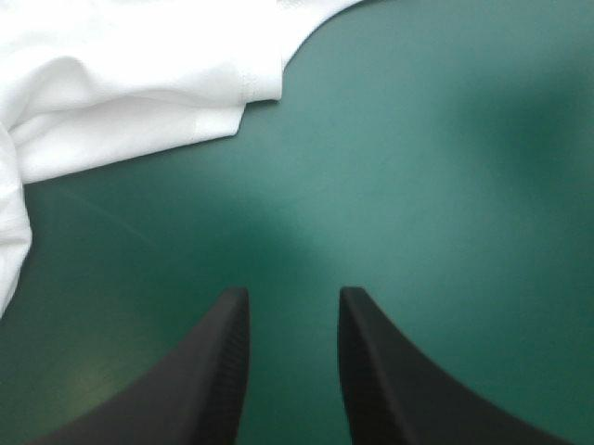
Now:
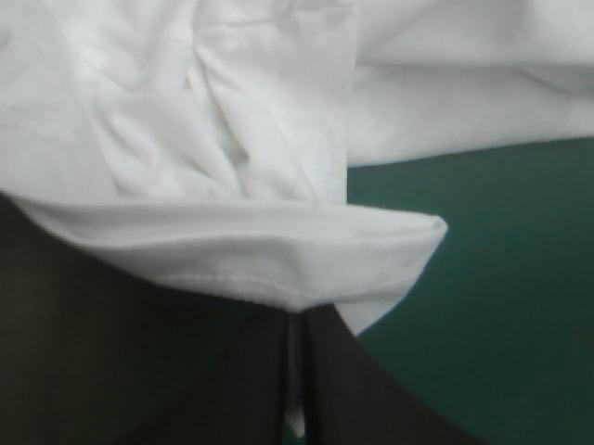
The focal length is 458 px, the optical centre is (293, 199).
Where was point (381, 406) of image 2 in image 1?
on the gripper
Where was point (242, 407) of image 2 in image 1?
on the gripper
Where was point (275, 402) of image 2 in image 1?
on the gripper
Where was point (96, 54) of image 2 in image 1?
out of view
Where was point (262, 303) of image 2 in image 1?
on the gripper
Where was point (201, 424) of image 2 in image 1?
on the gripper
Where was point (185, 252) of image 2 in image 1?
out of view
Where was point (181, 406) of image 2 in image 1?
on the gripper
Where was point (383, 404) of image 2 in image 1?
on the gripper
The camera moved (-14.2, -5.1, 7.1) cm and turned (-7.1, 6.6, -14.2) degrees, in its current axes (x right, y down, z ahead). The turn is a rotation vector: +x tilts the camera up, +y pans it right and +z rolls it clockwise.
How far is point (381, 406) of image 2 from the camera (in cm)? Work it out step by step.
Match in image 1: it moves with the camera, so can't triangulate
Estimated depth ≈ 6.7 cm
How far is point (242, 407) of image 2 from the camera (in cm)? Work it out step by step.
Match in image 1: it moves with the camera, so can't triangulate
Estimated depth ≈ 6.7 cm
